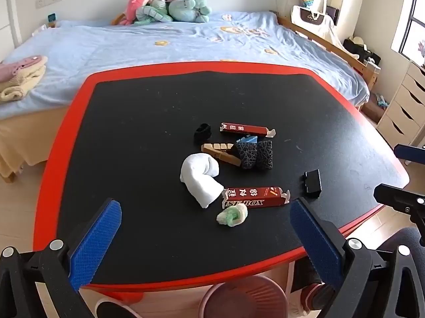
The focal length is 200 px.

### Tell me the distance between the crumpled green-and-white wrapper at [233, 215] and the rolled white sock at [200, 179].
5.7 centimetres

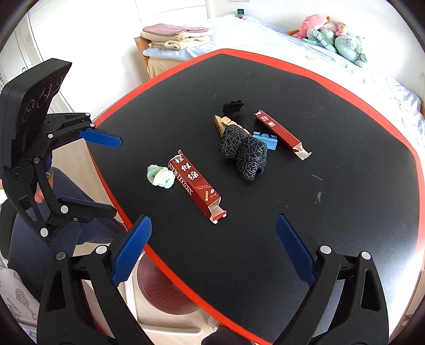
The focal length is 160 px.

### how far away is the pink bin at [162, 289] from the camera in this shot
40.7 centimetres

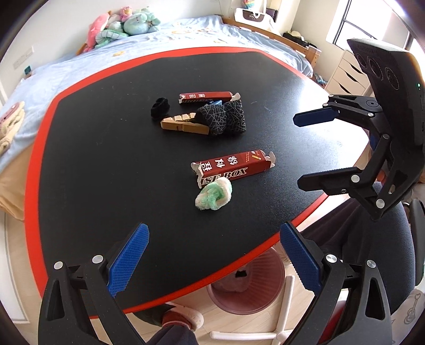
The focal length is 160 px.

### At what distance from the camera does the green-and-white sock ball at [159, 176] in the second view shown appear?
16.7 centimetres

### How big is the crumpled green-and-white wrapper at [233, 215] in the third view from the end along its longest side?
3.7 centimetres

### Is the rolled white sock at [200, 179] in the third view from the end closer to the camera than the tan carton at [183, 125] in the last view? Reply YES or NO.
NO

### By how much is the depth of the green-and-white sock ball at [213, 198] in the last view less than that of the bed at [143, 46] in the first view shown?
66.1 centimetres

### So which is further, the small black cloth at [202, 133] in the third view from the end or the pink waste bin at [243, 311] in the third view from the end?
the pink waste bin

